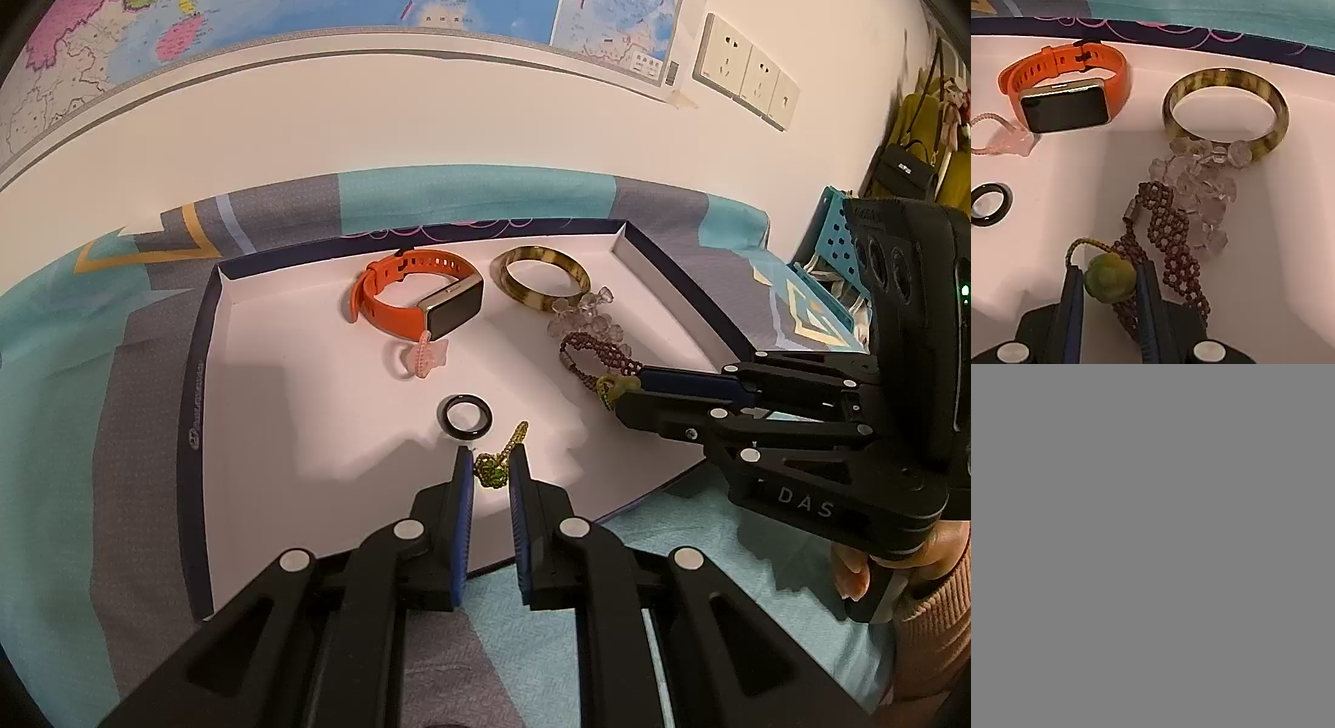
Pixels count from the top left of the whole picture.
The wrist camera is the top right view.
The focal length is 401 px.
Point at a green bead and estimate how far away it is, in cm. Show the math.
Position in the image: (1108, 276)
Endpoints: (1110, 251), (1110, 304)
Size in pixels = 304 - 251 = 53 px
True size: about 1.7 cm
Distance from the camera = focal length * true size / size in pixels = 401 * 1.7 / 53 = 12.9 cm
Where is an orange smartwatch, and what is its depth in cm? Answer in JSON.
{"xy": [1069, 93], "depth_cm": 18.6}
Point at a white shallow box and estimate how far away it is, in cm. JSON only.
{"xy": [1334, 250], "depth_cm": 13.6}
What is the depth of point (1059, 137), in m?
0.20
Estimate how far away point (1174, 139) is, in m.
0.17
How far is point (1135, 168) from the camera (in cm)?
17.9
